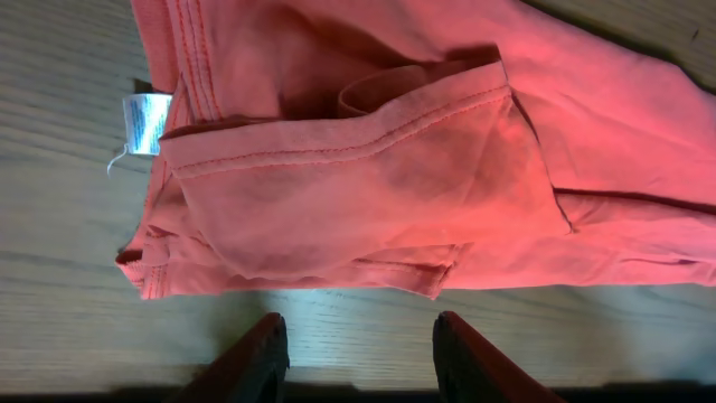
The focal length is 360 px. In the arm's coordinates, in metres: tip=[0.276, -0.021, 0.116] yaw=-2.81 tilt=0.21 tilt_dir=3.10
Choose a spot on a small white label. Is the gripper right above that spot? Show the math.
Small white label: at (145, 105)
Going straight down, the gripper lands at: (321, 171)
Gap right in the image ≈ -0.081 m
Gap up in the image ≈ 0.027 m
Image right, in the arm's axes = (cos(yaw), sin(yaw)) = (cos(-2.81), sin(-2.81)) = (-0.946, -0.326)
Image up, in the arm's axes = (-sin(yaw), cos(yaw)) = (0.326, -0.946)
Move = gap right × image right + gap up × image up = -0.081 × (-0.946, -0.326) + 0.027 × (0.326, -0.946) = (0.085, 0.001) m
Target = tip + move = (0.276, -0.021) + (0.085, 0.001) = (0.361, -0.020) m
Distance to move = √(0.085² + 0.001²) = 0.085 m
Lined up (within 0.02 m)? 0.085 ≥ 0.02, so no
